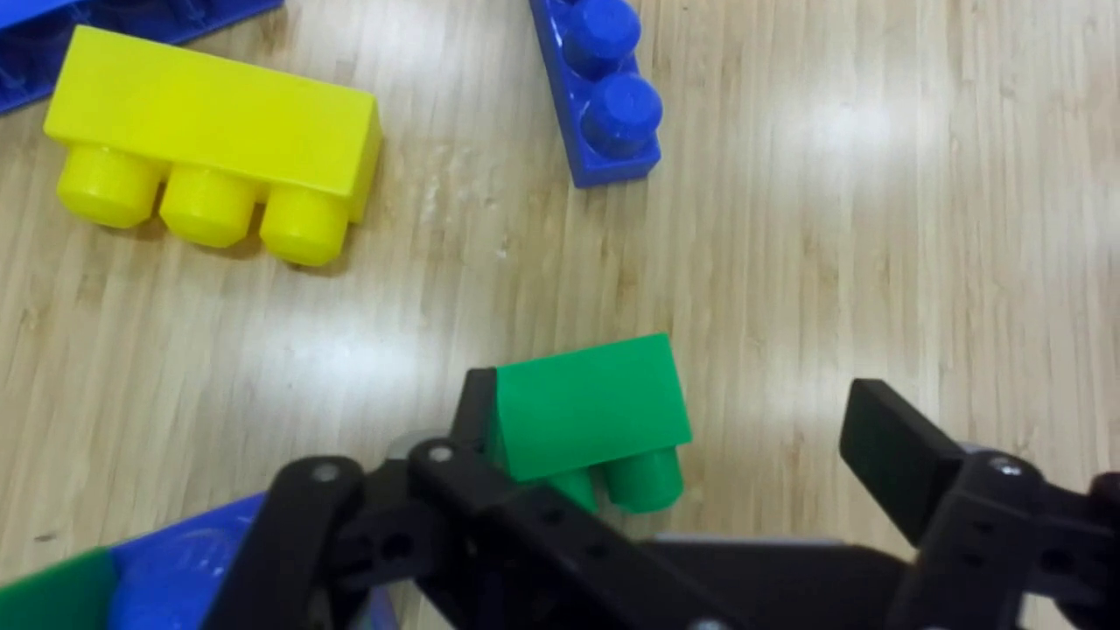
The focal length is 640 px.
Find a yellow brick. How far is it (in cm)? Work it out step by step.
Location: (250, 134)
Endpoints: (188, 239), (229, 61)
Span in pixels = sqrt((229 - 188)^2 + (239 - 61)^2) = 183 px
Real span: about 6.0 cm
Depth = focal length * real span / span in pixels = 640 * 6.0 / 183 = 21.0 cm
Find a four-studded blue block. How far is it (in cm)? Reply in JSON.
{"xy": [589, 29], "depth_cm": 22.9}
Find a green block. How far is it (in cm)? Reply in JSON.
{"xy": [56, 600], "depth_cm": 11.2}
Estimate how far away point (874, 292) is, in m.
0.271
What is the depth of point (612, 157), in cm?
24.3
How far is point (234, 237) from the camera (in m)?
0.222
